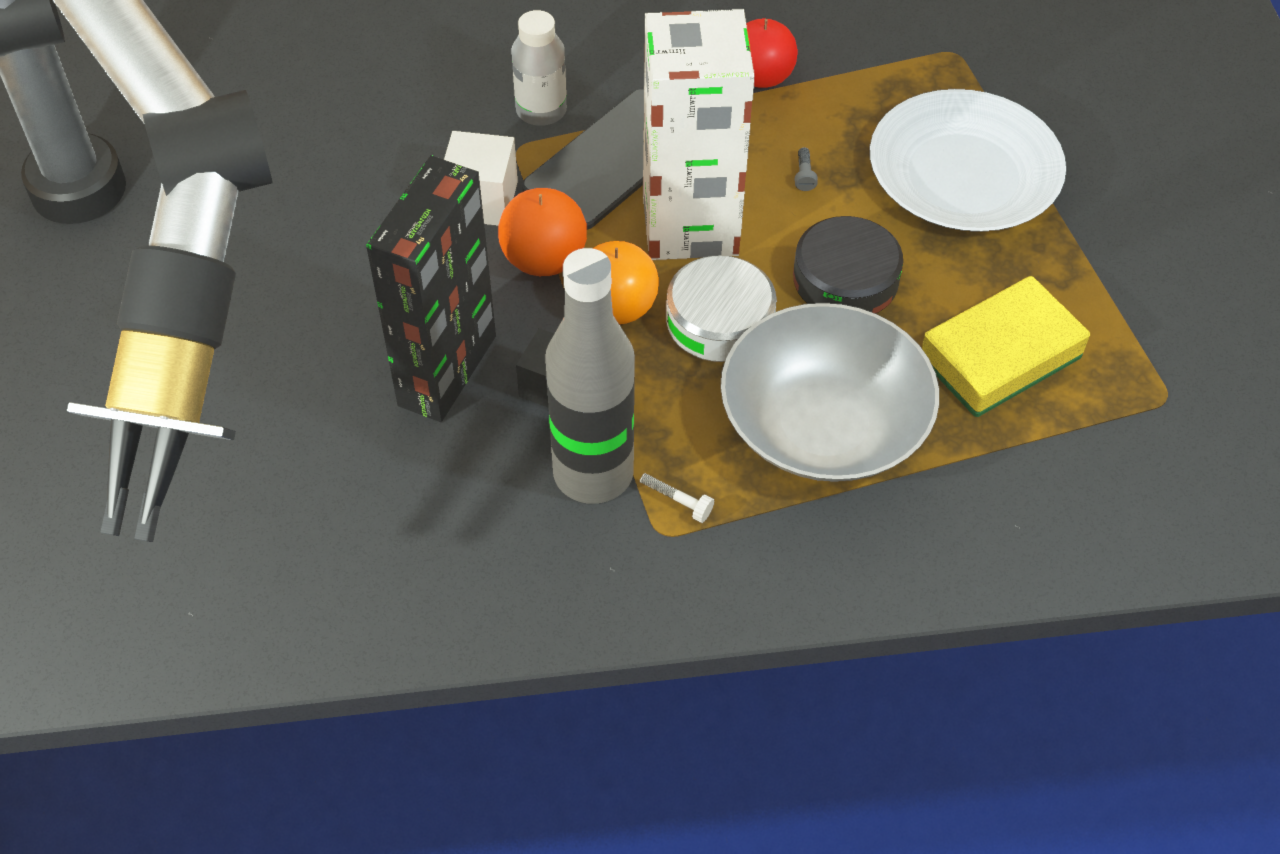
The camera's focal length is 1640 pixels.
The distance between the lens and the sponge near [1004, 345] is 1.25 meters.
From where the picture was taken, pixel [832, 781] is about 1.79 meters away.
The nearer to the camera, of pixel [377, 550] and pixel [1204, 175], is pixel [377, 550].
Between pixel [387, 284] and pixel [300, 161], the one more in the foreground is pixel [387, 284].
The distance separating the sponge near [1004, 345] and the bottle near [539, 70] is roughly 0.45 meters.
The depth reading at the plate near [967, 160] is 1.40 meters.
